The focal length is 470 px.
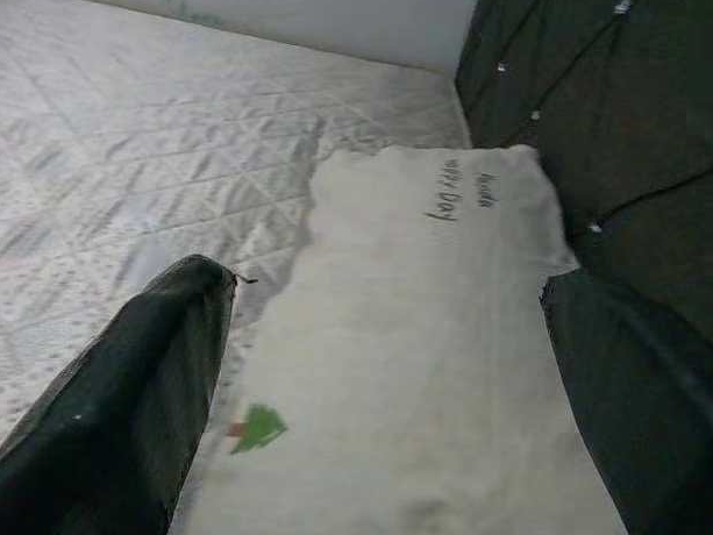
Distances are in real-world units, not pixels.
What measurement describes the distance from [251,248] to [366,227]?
0.241 metres

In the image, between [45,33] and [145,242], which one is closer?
[145,242]

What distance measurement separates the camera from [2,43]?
1039 mm

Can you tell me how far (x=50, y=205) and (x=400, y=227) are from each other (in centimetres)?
51.6

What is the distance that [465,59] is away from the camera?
1265 millimetres

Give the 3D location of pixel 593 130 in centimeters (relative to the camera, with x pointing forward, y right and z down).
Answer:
(55.0, 27.7, -16.0)

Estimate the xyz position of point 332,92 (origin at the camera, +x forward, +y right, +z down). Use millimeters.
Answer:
(1150, -59, -429)

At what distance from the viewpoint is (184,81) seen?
1.053 m

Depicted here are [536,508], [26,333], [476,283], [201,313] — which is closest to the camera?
[201,313]

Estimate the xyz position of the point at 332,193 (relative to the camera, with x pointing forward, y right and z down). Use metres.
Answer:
(0.610, -0.031, -0.096)

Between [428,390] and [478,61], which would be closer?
[428,390]

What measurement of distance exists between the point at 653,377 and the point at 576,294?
0.024 meters

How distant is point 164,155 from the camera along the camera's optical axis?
0.816m

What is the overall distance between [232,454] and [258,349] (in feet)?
0.326

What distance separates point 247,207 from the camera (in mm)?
746

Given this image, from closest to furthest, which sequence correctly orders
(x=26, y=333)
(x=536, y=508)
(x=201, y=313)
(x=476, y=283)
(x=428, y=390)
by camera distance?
(x=201, y=313)
(x=536, y=508)
(x=428, y=390)
(x=476, y=283)
(x=26, y=333)

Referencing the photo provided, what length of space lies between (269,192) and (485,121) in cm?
49.1

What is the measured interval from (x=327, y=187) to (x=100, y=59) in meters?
0.789

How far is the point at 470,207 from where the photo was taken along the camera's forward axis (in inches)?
20.04

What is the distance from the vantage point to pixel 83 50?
1083 millimetres

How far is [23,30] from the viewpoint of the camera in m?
1.114

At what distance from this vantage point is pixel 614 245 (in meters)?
0.473

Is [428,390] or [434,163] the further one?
[434,163]
